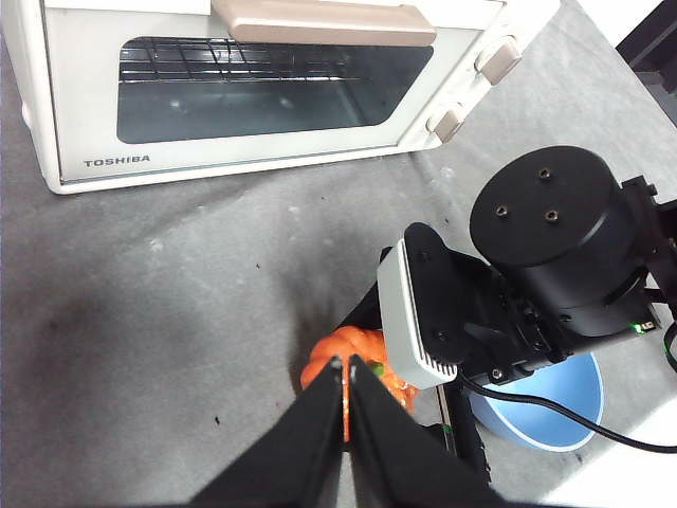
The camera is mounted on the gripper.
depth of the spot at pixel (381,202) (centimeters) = 48.6
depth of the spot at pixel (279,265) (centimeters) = 40.2
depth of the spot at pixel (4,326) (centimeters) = 30.0
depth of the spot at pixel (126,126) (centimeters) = 30.2
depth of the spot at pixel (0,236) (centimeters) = 32.4
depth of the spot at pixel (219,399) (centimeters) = 33.2
